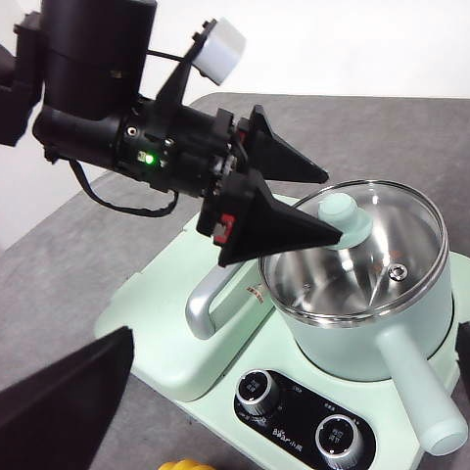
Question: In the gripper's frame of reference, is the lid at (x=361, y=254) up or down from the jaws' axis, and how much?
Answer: Down by 2.6 inches

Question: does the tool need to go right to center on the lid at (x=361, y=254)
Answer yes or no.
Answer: Yes

